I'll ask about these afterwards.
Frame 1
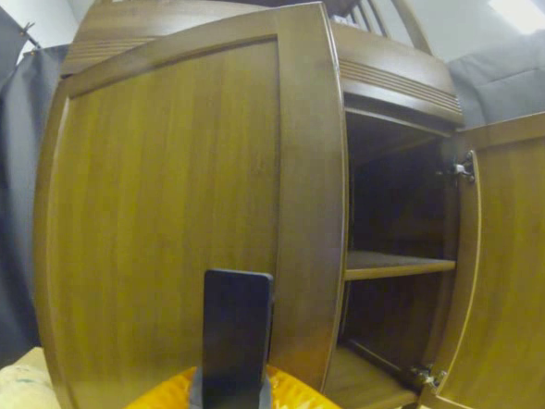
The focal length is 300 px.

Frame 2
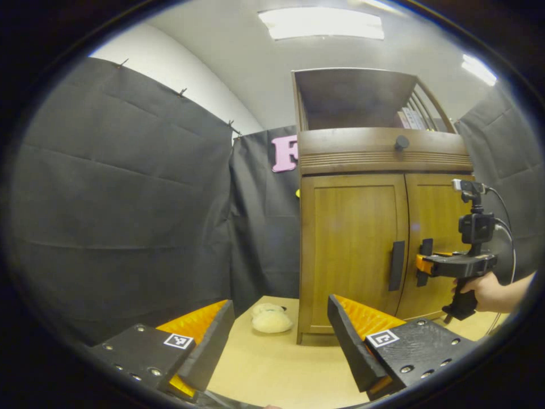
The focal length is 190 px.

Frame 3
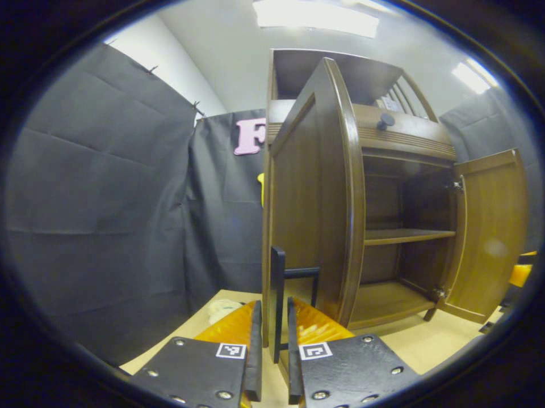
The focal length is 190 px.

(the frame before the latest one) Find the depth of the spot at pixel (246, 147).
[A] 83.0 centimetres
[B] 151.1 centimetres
[B] 151.1 centimetres
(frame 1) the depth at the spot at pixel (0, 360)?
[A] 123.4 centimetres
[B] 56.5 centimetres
[B] 56.5 centimetres
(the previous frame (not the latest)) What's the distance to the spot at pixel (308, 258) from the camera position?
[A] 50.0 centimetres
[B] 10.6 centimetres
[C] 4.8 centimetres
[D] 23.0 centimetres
[A] 50.0 centimetres
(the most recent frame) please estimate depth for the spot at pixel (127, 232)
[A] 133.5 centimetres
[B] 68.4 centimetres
[B] 68.4 centimetres
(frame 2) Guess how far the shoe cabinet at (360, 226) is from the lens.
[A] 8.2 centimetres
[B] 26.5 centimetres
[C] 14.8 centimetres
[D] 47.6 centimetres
[D] 47.6 centimetres
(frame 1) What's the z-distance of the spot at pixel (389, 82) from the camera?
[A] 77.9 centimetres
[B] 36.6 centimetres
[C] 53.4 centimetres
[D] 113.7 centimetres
[B] 36.6 centimetres
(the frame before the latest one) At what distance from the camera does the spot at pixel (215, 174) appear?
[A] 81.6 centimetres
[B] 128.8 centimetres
[B] 128.8 centimetres
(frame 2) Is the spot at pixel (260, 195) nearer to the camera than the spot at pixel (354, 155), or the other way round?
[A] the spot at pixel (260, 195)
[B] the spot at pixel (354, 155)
[B] the spot at pixel (354, 155)
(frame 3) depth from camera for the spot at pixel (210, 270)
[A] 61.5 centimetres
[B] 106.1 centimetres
[B] 106.1 centimetres
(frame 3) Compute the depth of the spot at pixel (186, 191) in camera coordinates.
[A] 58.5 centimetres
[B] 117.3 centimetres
[B] 117.3 centimetres
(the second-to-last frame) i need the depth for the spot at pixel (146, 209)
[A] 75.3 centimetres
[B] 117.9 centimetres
[A] 75.3 centimetres
